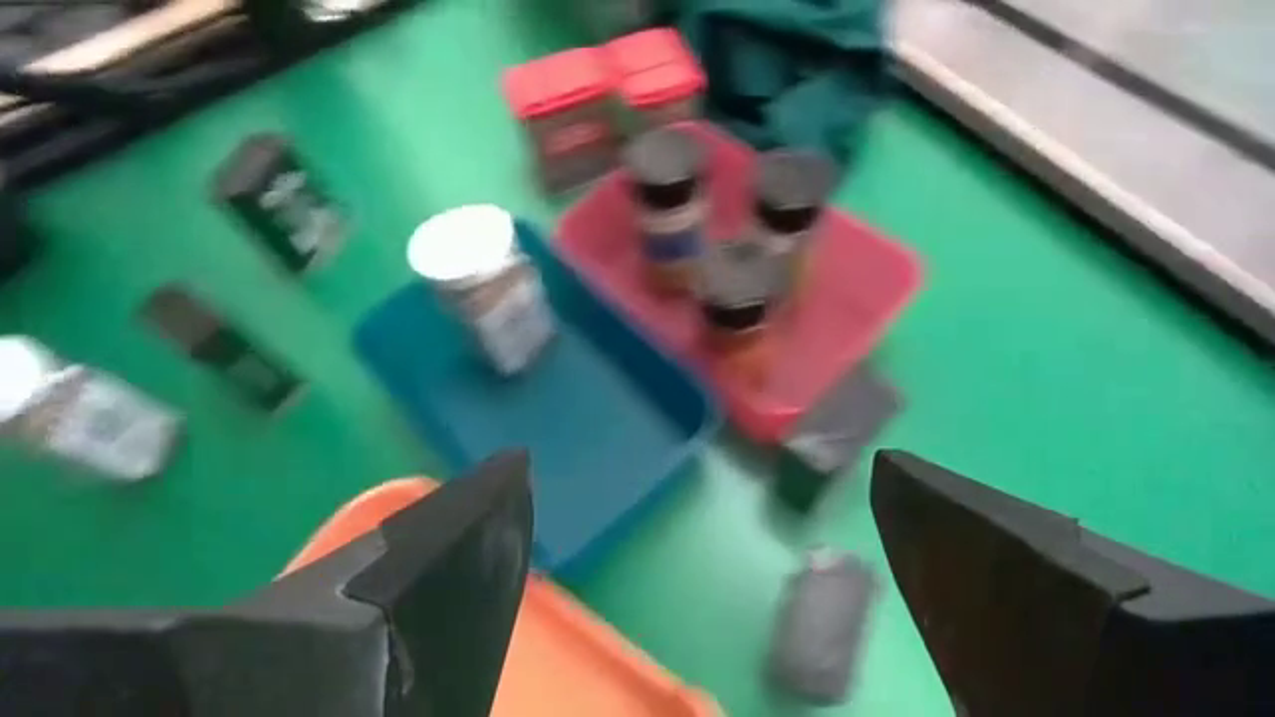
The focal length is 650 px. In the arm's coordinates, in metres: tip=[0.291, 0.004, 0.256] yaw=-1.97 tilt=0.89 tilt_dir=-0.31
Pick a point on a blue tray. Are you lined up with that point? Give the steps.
Blue tray: pixel (608, 411)
Going straight down, the gripper lands at: (721, 648)
Error right in the picture ≈ -0.061 m
Error up in the picture ≈ 0.135 m
Picture right, in the arm's axes = (cos(yaw), sin(yaw)) = (cos(-1.97), sin(-1.97)) = (-0.389, -0.921)
Picture up, in the arm's axes = (-sin(yaw), cos(yaw)) = (0.921, -0.389)
Move = error right × picture right + error up × picture up = -0.061 × (-0.389, -0.921) + 0.135 × (0.921, -0.389) = (0.148, 0.004) m
Goal = tip + move = (0.291, 0.004) + (0.148, 0.004) = (0.439, 0.008) m
Distance to move = √(0.148² + 0.004²) = 0.148 m
Lined up (within 0.02 m)? 0.148 ≥ 0.02, so no
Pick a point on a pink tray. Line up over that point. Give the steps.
Pink tray: pixel (861, 285)
Going straight down, the gripper lands at: (721, 648)
Error right in the picture ≈ 0.097 m
Error up in the picture ≈ 0.198 m
Picture right, in the arm's axes = (cos(yaw), sin(yaw)) = (cos(-1.97), sin(-1.97)) = (-0.389, -0.921)
Picture up, in the arm's axes = (-sin(yaw), cos(yaw)) = (0.921, -0.389)
Move = error right × picture right + error up × picture up = 0.097 × (-0.389, -0.921) + 0.198 × (0.921, -0.389) = (0.145, -0.166) m
Goal = tip + move = (0.291, 0.004) + (0.145, -0.166) = (0.436, -0.162) m
Distance to move = √(0.145² + (-0.166)²) = 0.220 m
Already lined up (within 0.02 m)? 0.220 ≥ 0.02, so no
